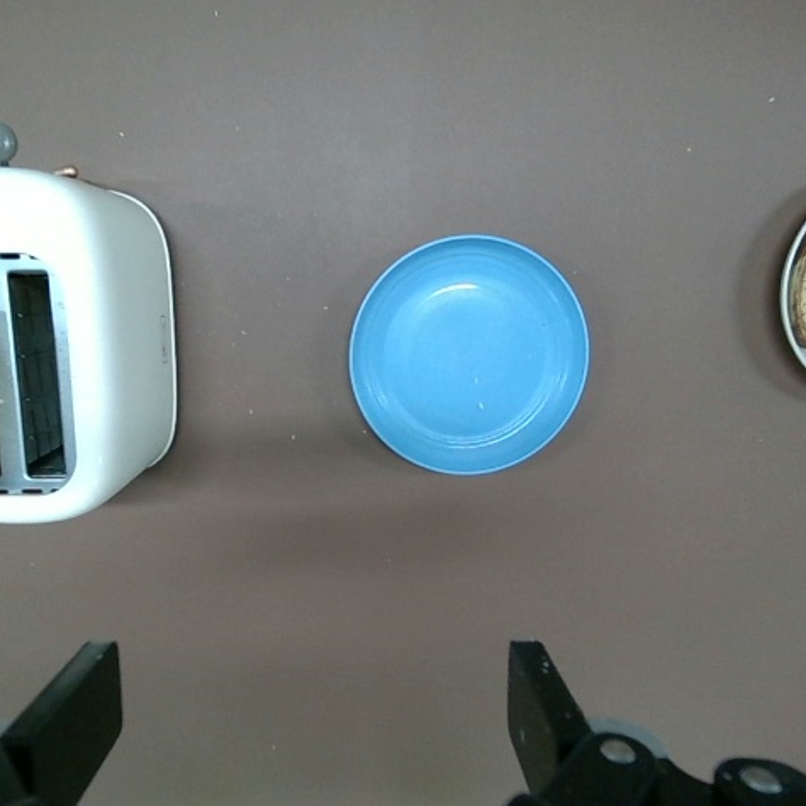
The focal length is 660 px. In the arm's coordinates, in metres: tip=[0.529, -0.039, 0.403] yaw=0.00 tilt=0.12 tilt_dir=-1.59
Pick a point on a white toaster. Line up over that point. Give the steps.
White toaster: pixel (65, 262)
Spot straight below the gripper: (347, 378)
Offset right in the picture: about -0.163 m
Offset up in the picture: about 0.101 m
Picture right, in the arm's axes = (cos(yaw), sin(yaw)) = (cos(0.00), sin(0.00)) = (1.000, 0.000)
Picture up, in the arm's axes = (-sin(yaw), cos(yaw)) = (0.000, 1.000)
Move = offset right * picture right + offset up * picture up = -0.163 * (1.000, 0.000) + 0.101 * (0.000, 1.000) = (-0.163, 0.101) m
Goal = tip + move = (0.529, -0.039) + (-0.163, 0.101) = (0.366, 0.062) m
Length of the move = sqrt((-0.163)^2 + 0.101^2) = 0.192 m
Lined up already (within 0.02 m)? 0.192 >= 0.02, so no
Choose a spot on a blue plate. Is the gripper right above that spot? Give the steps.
Blue plate: pixel (467, 347)
Spot straight below the gripper: (347, 378)
Offset right in the picture: about 0.102 m
Offset up in the picture: about 0.025 m
Picture right, in the arm's axes = (cos(yaw), sin(yaw)) = (cos(0.00), sin(0.00)) = (1.000, 0.000)
Picture up, in the arm's axes = (-sin(yaw), cos(yaw)) = (0.000, 1.000)
Move = offset right * picture right + offset up * picture up = 0.102 * (1.000, 0.000) + 0.025 * (0.000, 1.000) = (0.102, 0.025) m
Goal = tip + move = (0.529, -0.039) + (0.102, 0.025) = (0.631, -0.014) m
Length of the move = sqrt(0.102^2 + 0.025^2) = 0.105 m
Lined up (within 0.02 m)? 0.105 >= 0.02, so no
